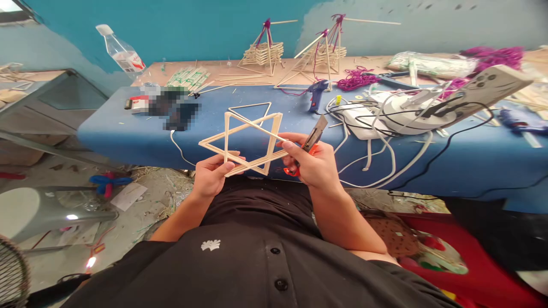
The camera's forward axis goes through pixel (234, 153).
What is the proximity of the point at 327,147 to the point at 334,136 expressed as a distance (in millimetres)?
209

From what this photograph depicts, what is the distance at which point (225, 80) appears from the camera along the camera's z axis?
55.9 centimetres

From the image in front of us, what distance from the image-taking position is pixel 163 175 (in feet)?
4.174

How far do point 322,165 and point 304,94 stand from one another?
421mm

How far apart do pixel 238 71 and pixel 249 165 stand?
60.3cm

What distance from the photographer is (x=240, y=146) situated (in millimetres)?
400

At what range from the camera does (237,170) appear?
0.257 metres

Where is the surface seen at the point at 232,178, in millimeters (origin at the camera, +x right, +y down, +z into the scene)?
(-7, 146, 615)

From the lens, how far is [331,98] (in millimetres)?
464

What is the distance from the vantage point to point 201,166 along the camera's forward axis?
0.923 feet

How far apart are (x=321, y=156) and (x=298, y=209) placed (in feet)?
1.030

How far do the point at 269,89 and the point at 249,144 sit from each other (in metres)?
0.304

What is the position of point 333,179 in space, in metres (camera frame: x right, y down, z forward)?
(0.157, 0.054, 0.217)

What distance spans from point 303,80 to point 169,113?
537 millimetres

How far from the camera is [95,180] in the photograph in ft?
3.798

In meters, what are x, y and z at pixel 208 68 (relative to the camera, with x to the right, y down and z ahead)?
(-0.116, -0.505, 0.617)

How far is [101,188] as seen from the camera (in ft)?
3.960

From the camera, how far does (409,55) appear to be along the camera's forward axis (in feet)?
1.686
